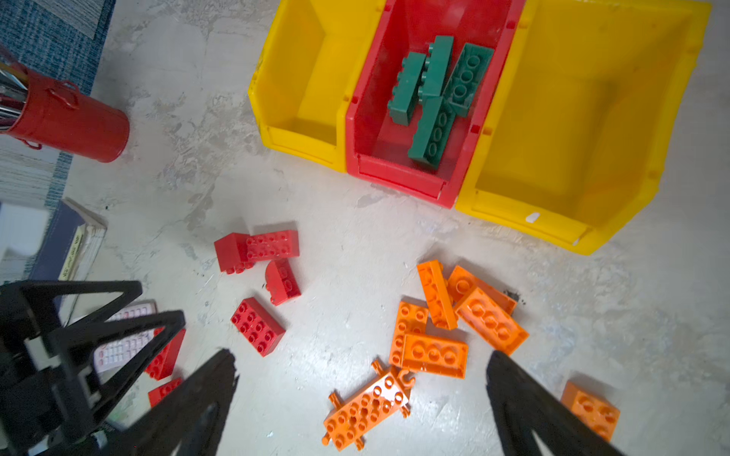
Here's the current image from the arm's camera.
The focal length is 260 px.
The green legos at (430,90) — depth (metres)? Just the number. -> 0.27
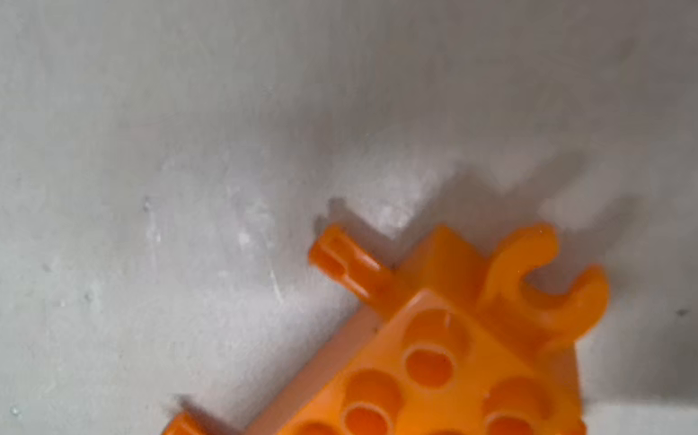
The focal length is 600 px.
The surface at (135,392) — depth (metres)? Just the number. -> 0.14
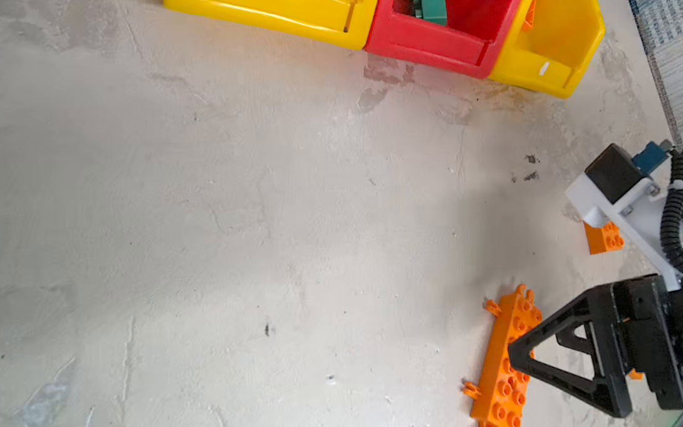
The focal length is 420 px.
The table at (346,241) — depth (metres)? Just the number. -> 0.29
